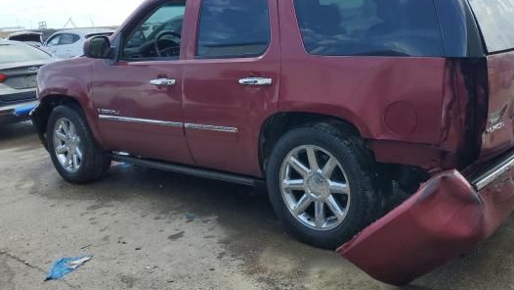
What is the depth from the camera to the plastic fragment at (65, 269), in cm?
361.7
